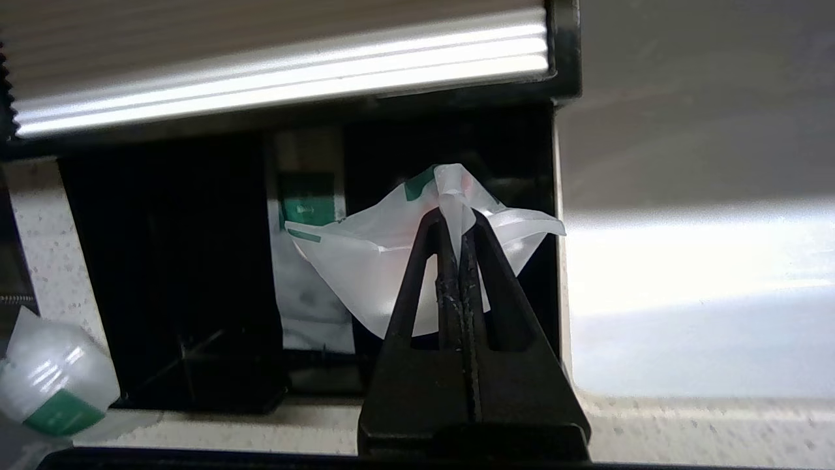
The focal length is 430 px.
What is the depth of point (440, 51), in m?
0.134
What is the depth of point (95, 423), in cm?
24.9
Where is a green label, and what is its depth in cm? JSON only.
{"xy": [65, 415], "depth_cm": 23.6}
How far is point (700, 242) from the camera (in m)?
0.202
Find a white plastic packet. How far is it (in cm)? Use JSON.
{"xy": [59, 384], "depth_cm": 23.4}
